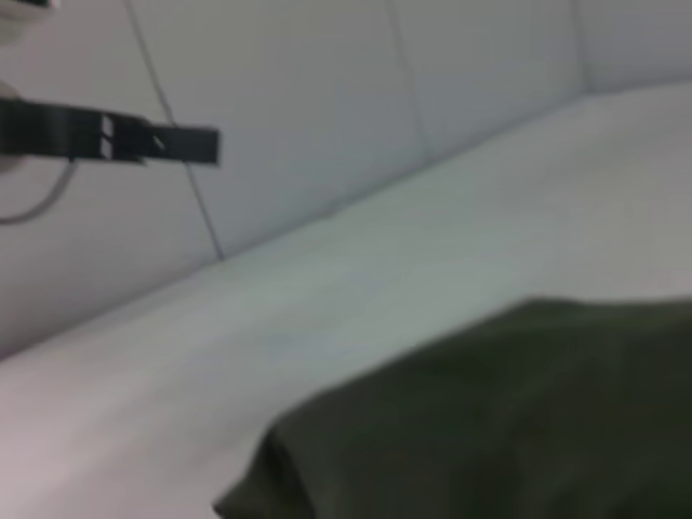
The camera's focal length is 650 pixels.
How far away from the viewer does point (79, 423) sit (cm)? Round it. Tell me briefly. Point (79, 423) sits about 51cm away.
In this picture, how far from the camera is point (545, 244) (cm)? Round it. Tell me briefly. Roughly 56cm from the viewpoint.
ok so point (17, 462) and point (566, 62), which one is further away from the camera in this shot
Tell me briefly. Point (566, 62) is farther.
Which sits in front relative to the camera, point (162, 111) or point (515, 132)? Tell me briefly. Point (162, 111), by the look of it.
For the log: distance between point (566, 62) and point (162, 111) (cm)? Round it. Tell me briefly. Looks like 75cm.
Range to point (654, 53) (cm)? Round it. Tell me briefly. Estimated at 110cm.
